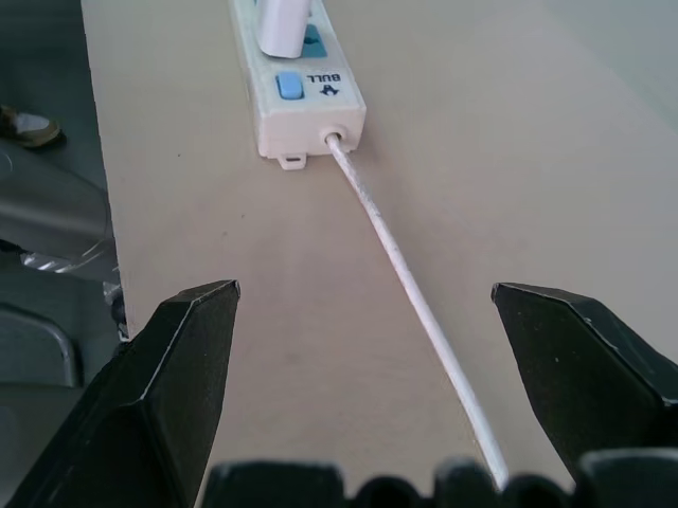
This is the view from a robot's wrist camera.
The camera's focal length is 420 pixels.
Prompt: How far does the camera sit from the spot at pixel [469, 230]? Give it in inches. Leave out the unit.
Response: 9.3

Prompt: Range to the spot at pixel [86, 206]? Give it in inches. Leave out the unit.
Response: 17.2

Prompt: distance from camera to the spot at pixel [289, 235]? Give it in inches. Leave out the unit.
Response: 8.5

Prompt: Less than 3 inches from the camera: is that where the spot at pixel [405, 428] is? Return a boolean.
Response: False

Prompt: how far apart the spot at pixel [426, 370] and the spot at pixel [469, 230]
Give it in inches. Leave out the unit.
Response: 3.6

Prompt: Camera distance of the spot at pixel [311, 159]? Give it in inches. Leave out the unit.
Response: 9.7

